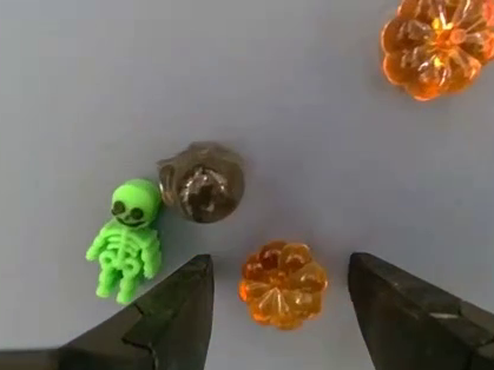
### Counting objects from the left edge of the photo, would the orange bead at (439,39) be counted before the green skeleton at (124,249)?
no

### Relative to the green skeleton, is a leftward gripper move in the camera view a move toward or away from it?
toward

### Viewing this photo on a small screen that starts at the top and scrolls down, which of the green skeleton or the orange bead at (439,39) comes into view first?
the orange bead

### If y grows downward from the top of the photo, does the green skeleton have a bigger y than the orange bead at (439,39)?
yes

